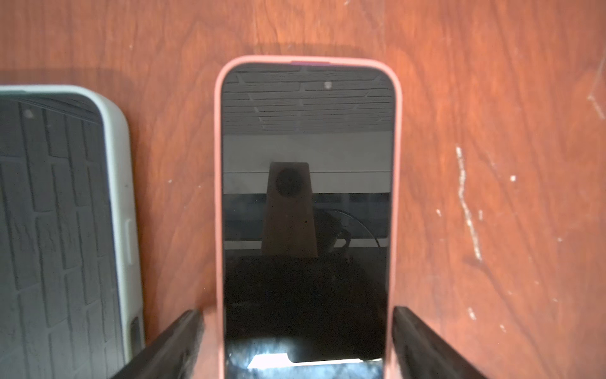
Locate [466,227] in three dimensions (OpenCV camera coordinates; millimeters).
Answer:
(83, 16, 105)

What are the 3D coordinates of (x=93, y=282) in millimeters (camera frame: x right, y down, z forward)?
(-84, 34, 86)

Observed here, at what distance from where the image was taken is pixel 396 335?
9.0cm

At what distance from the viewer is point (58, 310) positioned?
0.282 feet

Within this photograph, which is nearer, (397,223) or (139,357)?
(139,357)

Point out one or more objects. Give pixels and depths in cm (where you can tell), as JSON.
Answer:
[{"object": "phone", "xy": [304, 196]}, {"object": "counter", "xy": [491, 131], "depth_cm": 10.3}]

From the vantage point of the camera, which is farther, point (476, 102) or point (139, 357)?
point (476, 102)

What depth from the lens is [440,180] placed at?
10.3 centimetres

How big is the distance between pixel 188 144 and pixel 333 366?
0.368ft

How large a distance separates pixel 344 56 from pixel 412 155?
0.177ft

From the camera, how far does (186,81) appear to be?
94 mm

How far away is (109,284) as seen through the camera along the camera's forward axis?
8.8 centimetres

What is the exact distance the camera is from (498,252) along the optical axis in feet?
0.35

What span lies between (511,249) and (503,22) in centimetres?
10.3

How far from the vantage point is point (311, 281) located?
0.299ft

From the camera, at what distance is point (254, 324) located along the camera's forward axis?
91mm

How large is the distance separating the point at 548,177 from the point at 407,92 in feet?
0.27
